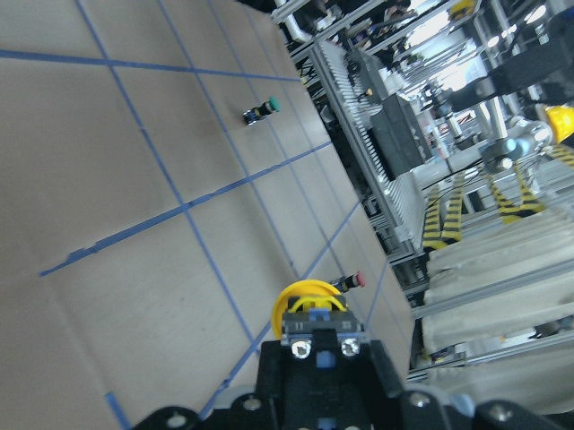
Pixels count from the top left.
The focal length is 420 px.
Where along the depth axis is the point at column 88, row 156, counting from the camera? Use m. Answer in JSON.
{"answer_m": 0.51}
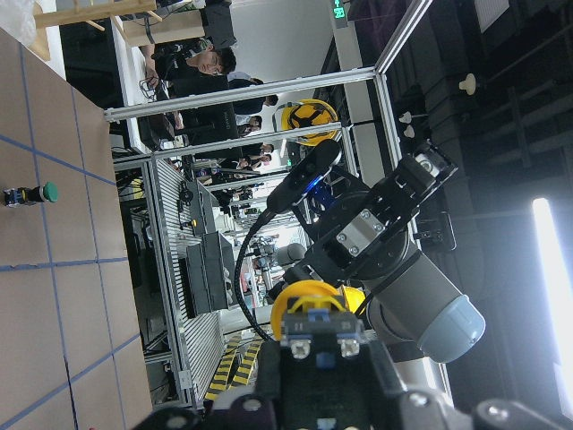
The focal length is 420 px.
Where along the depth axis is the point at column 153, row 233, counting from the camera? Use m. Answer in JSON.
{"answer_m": 1.82}
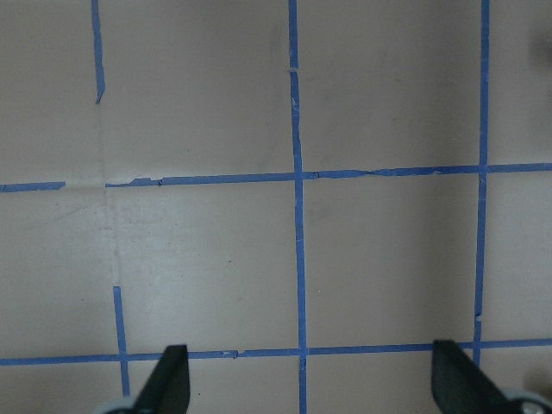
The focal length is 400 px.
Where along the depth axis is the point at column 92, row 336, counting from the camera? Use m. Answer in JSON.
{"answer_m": 0.55}
